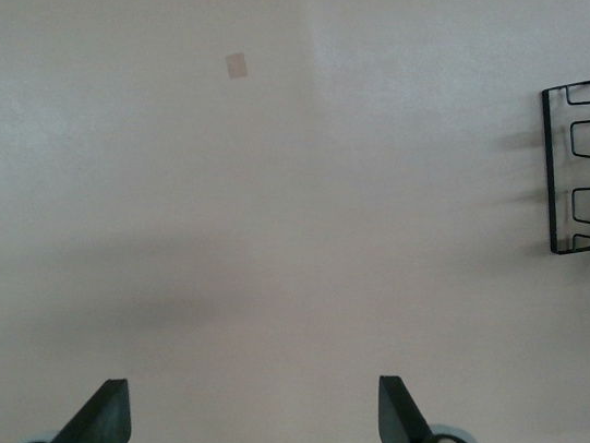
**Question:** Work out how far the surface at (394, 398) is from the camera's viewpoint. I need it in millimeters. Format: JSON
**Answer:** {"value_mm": 131}

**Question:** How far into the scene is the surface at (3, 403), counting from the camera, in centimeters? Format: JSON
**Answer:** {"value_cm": 61.5}

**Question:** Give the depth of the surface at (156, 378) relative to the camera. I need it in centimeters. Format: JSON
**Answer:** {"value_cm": 61.5}

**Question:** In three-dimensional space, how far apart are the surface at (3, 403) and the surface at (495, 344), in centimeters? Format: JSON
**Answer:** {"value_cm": 73.7}

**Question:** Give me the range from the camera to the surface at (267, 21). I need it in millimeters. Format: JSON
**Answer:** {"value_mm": 541}

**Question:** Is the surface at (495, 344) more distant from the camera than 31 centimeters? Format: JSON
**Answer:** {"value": true}

